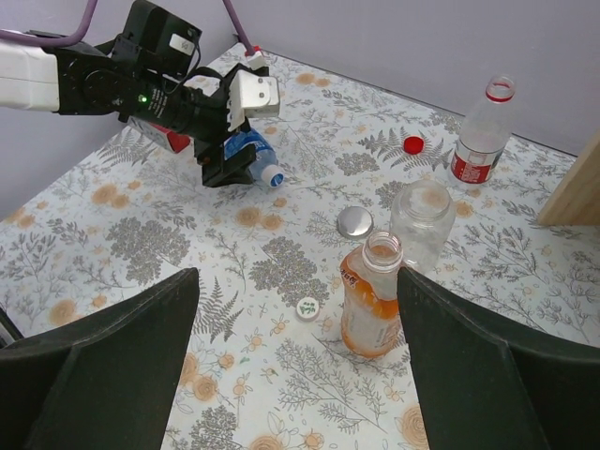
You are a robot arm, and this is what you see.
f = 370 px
Q: If the orange-liquid bottle near (371, 325) and the blue-labelled bottle near (265, 171) were towed in a line straight toward the camera, would the orange-liquid bottle near (371, 325) be in front?
A: Yes.
Q: Suppose the blue-labelled bottle near (265, 171) and the orange-liquid bottle near (371, 325) were aligned directly in front of the lens, one behind the other. Which would hide the other, the orange-liquid bottle near (371, 325) or the blue-labelled bottle near (265, 171)?
A: The orange-liquid bottle.
Q: If you cut out the orange-liquid bottle near (371, 325) and the blue-labelled bottle near (265, 171) and pasted them in a row keeping their left-to-right order, which would be leftmost, the blue-labelled bottle near (265, 171) or the orange-liquid bottle near (371, 325)?
A: The blue-labelled bottle.
Q: After rotating the picture half a turn, is the blue-labelled bottle near (265, 171) on the right or left of the orange-liquid bottle near (371, 325)?
A: Right.
